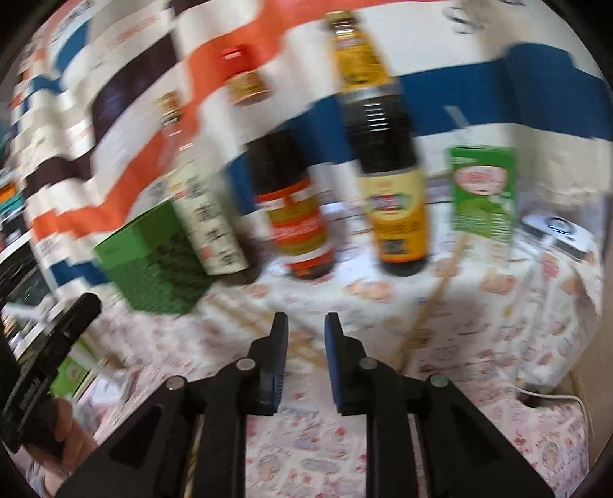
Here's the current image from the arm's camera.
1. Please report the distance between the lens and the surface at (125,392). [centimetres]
The depth is 31.6 centimetres.
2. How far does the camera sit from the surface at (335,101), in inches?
Around 6.6 inches.
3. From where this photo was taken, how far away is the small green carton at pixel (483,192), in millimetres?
The small green carton at pixel (483,192) sits about 151 millimetres away.
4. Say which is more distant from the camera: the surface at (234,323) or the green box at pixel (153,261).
The surface at (234,323) is the more distant one.
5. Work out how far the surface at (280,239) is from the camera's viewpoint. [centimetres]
Estimated at 23.2 centimetres.
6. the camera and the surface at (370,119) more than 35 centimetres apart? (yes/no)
no
